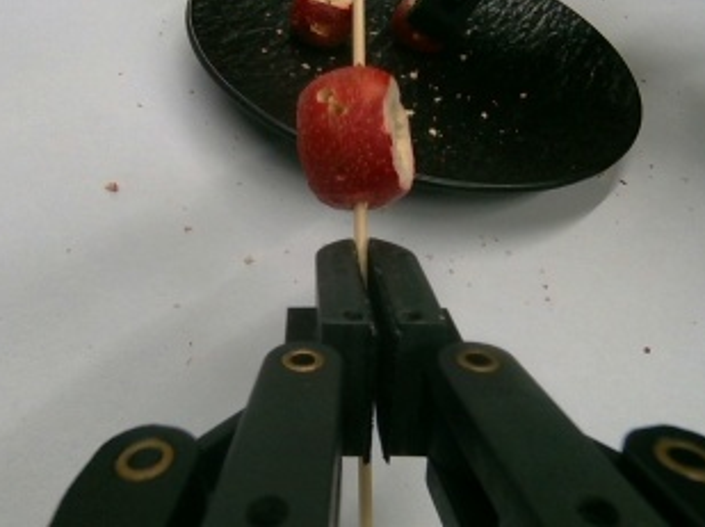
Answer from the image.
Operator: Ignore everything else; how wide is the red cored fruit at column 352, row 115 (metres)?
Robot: 0.02
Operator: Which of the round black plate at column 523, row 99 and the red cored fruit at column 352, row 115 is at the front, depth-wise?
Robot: red cored fruit
